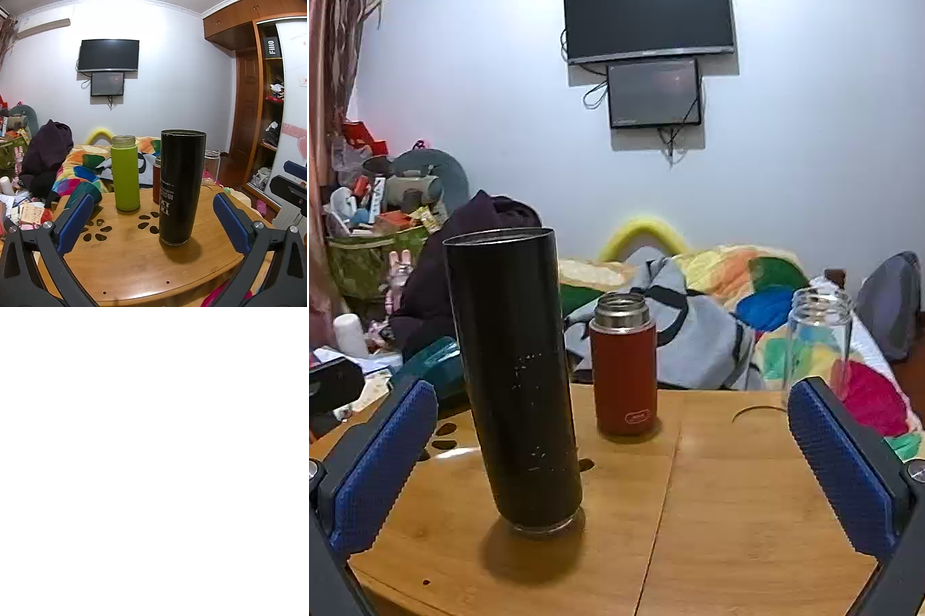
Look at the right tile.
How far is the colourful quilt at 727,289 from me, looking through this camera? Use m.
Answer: The camera is 1.006m from the colourful quilt at 727,289.
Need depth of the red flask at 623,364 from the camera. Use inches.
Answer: 14.3in or so.
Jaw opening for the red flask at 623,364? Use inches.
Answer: About 2.3in across.
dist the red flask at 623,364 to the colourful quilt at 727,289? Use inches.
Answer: Looks like 27.6in.
